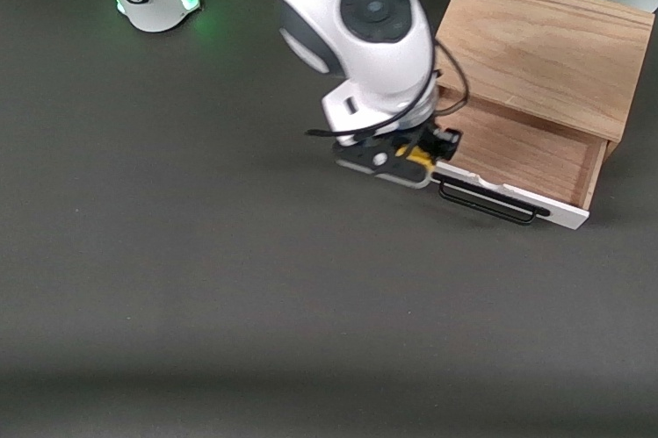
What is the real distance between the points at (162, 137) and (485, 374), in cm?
78.3
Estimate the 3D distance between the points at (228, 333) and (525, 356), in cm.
52.9
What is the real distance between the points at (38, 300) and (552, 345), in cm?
94.0
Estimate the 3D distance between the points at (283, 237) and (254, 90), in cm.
33.2
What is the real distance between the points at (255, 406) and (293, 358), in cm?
10.2
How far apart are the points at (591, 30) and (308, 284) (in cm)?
67.0
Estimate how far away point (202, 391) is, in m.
0.999
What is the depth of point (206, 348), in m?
1.024
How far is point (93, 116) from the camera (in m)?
1.205
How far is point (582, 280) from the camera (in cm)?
103.7
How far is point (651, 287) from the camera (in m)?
1.027
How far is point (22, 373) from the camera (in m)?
1.018
